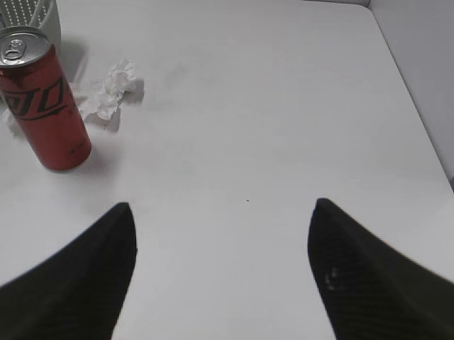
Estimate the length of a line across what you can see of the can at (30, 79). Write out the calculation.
Actual size ≈ 14.4 cm
Edges: (10, 27), (65, 169)
Apparent size = √((65 − 10)² + (169 − 27)²) = 152 px
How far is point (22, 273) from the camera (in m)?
0.303
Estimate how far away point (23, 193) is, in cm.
35.3
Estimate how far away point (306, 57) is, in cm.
53.6
